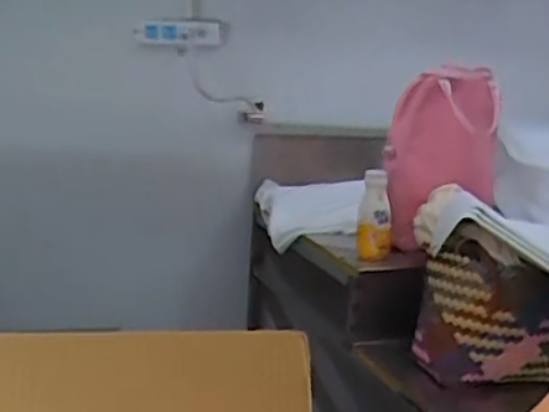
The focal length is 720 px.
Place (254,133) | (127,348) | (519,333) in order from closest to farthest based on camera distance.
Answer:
(127,348)
(519,333)
(254,133)

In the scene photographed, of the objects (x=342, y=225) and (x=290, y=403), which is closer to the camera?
(x=290, y=403)

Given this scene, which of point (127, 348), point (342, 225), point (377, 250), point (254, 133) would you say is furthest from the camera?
point (254, 133)

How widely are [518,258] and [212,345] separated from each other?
0.684 m

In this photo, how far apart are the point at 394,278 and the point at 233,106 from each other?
30.14 inches

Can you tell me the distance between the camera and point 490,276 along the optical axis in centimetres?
109.3

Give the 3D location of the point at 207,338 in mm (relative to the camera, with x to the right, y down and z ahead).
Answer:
(-46, 91, 497)

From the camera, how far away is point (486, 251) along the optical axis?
1.083 metres

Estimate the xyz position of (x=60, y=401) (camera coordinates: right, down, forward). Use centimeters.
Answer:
(-14.3, 13.0, 47.8)

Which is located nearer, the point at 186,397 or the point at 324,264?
the point at 186,397

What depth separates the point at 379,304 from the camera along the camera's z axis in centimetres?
128.2

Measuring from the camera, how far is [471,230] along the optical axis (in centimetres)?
110.0

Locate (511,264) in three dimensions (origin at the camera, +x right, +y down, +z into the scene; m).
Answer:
(0.349, 0.087, 1.064)

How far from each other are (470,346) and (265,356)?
66.8 cm

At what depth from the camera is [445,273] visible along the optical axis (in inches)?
43.94

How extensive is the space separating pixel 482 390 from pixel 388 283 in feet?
0.825

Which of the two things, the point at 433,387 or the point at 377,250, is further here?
the point at 377,250

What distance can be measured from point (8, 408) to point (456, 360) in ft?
2.594

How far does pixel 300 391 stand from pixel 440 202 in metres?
0.829

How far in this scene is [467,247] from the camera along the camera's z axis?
3.685 ft

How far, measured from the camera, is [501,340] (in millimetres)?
1084

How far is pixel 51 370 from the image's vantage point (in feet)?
1.550

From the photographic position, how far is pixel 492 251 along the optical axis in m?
1.074
